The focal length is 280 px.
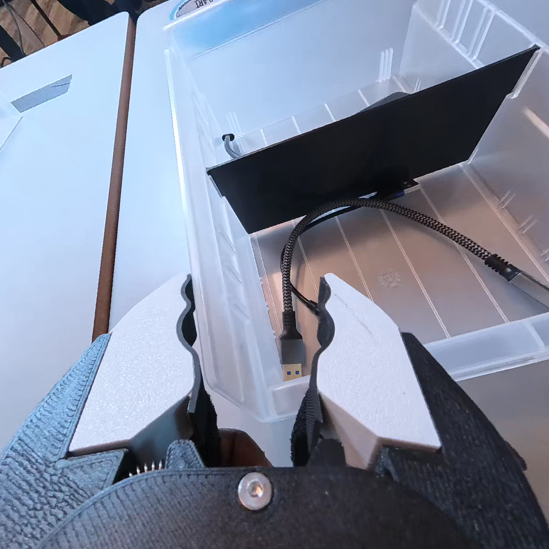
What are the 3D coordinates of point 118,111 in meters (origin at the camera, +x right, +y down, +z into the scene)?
(-0.203, -0.208, 0.373)

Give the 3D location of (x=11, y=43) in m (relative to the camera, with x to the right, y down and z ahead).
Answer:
(-1.457, -1.268, 1.592)

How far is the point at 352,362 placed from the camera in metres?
0.079

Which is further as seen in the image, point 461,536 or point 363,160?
point 363,160

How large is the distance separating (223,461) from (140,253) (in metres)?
0.198

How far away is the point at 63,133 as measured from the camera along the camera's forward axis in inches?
14.95

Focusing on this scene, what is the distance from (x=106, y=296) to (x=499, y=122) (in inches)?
12.90

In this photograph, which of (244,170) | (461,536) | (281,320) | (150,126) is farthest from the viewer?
(150,126)

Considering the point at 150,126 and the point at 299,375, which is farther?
the point at 150,126

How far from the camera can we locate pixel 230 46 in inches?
9.81

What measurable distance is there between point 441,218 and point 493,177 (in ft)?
0.141

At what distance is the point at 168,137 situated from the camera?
338 millimetres

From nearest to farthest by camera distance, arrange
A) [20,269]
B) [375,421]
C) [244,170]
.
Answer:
[375,421], [244,170], [20,269]

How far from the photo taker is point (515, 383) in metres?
0.165

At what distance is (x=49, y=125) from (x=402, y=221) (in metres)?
0.478

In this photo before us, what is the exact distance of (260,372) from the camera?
0.493 feet

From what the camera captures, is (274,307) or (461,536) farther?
(274,307)

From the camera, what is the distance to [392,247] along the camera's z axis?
0.218 meters

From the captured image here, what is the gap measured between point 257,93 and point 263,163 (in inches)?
5.58

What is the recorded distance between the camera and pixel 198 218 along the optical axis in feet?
0.491

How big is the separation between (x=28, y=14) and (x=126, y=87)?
3.135m

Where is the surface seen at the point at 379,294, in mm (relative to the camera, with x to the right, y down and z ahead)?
(74, 16, 204)

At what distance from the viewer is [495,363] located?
12.9cm
